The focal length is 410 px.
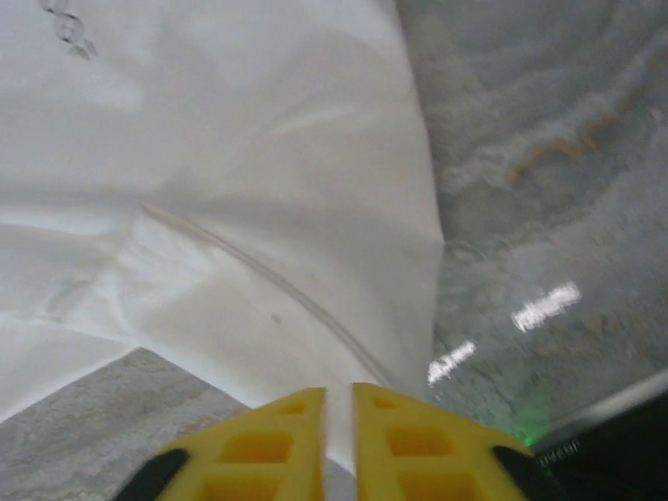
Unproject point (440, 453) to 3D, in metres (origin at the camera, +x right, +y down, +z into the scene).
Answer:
(0.019, 0.036, 0.071)

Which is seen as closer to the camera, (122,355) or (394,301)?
(394,301)

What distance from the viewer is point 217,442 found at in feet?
0.220

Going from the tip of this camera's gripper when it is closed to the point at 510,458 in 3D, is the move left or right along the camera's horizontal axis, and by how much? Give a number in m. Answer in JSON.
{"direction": "right", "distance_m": 0.025}

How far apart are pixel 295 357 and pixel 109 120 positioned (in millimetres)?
160

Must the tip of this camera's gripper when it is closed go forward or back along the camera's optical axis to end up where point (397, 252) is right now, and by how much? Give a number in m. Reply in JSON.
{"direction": "forward", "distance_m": 0.102}

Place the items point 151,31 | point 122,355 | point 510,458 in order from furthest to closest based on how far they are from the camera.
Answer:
point 122,355 > point 151,31 > point 510,458

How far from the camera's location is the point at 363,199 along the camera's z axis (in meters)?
0.196

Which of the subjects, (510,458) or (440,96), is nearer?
(510,458)

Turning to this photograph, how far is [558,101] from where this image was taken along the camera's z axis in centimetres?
17.3

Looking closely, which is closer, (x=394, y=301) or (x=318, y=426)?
(x=318, y=426)

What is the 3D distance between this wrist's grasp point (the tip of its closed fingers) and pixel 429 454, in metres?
0.026

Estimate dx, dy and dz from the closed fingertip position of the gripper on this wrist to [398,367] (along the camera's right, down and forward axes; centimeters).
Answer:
(2.9, 2.1, 10.2)

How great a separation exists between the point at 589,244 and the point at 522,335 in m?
0.050

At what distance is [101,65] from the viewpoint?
214mm

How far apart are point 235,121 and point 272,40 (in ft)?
0.140

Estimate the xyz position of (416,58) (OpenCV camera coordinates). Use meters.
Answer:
(0.037, -0.087, 0.183)

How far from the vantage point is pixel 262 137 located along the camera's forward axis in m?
0.201

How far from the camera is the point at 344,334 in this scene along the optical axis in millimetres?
195

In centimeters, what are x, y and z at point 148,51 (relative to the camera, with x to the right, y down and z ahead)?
(-9.6, -10.2, 20.7)

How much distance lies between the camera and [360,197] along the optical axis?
0.196 m

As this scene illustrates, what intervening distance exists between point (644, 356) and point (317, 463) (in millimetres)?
179

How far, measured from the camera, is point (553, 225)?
0.587ft

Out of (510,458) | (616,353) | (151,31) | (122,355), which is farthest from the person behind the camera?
(122,355)

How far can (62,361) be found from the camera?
24.3 centimetres

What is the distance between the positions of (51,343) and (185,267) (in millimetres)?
109

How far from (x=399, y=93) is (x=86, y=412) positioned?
0.255 m
